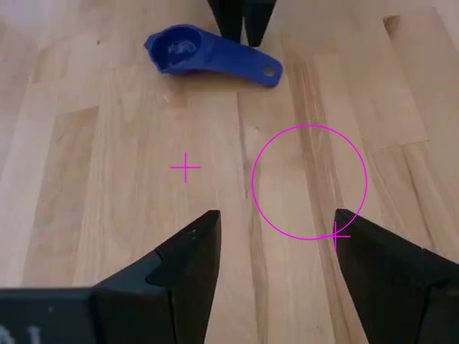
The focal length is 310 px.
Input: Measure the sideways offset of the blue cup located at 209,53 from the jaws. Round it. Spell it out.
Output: left: five centimetres
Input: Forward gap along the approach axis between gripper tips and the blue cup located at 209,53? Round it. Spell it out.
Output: nineteen centimetres
